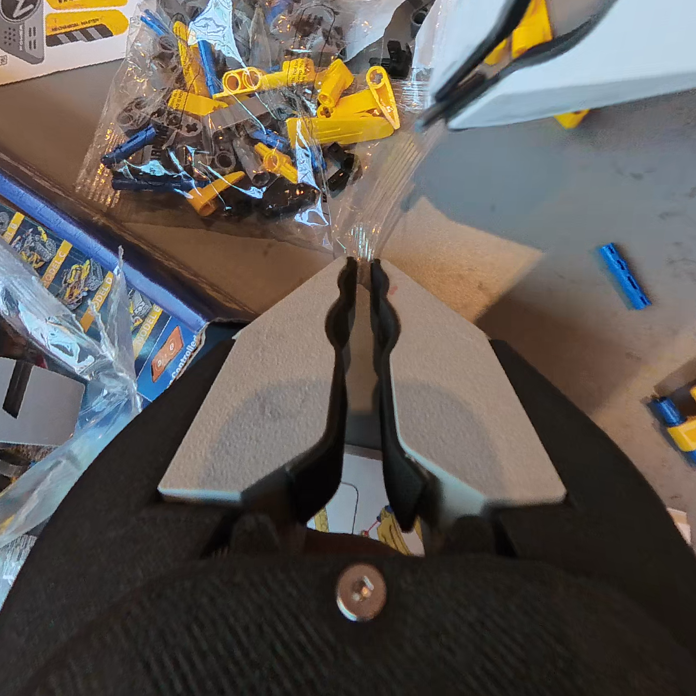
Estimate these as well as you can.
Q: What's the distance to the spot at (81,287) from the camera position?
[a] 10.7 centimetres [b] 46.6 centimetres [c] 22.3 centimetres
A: [a]
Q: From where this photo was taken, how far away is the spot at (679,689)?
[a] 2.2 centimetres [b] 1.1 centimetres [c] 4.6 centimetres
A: [c]
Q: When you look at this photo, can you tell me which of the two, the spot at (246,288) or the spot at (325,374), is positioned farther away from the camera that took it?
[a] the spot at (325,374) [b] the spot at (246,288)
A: [b]
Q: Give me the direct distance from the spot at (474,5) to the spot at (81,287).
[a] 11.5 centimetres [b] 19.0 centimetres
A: [a]
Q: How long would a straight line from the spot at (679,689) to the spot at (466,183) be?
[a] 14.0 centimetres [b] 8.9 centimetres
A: [a]
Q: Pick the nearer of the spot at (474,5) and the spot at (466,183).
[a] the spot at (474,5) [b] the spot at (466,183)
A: [a]
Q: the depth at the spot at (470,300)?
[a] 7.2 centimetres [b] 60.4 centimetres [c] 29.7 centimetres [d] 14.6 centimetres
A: [d]
